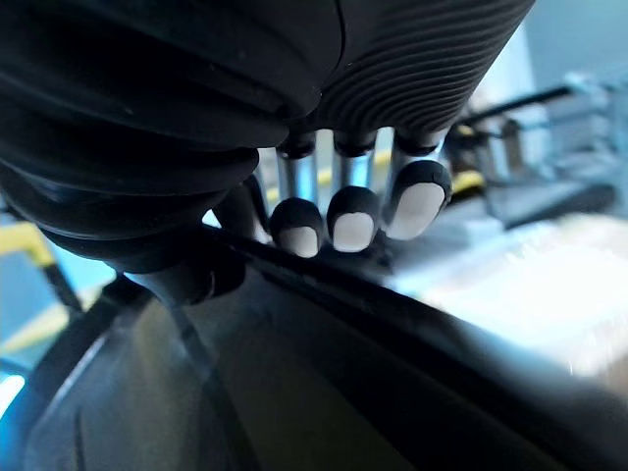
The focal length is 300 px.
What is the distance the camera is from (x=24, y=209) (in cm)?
5.9

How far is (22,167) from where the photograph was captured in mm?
50

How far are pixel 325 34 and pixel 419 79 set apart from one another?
0.029m

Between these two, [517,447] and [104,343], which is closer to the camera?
[517,447]

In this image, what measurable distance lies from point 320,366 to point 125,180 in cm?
6.9

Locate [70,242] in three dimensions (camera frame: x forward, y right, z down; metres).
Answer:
(0.070, -0.056, -0.001)

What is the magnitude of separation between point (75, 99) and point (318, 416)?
8.6 centimetres

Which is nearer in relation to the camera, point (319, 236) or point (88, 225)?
point (88, 225)

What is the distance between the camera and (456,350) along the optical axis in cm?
6.5

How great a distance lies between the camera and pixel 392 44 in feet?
0.180

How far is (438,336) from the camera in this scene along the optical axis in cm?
7.0

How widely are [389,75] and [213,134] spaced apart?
0.040 m

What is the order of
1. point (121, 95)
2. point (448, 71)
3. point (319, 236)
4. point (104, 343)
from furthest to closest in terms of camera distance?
point (104, 343)
point (319, 236)
point (448, 71)
point (121, 95)

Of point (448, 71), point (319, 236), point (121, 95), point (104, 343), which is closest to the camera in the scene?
point (121, 95)

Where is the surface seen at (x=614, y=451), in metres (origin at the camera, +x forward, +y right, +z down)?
(0.047, 0.052, 0.035)

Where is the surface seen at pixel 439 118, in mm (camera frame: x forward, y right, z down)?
(87, 39, -38)

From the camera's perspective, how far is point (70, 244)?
0.233 ft

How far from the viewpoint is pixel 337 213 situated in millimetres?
125

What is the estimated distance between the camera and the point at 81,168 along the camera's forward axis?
4.9 cm

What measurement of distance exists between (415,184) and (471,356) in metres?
0.068

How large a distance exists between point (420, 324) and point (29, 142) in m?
0.085

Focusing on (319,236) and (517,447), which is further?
(319,236)

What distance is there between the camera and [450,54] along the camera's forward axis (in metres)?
0.060
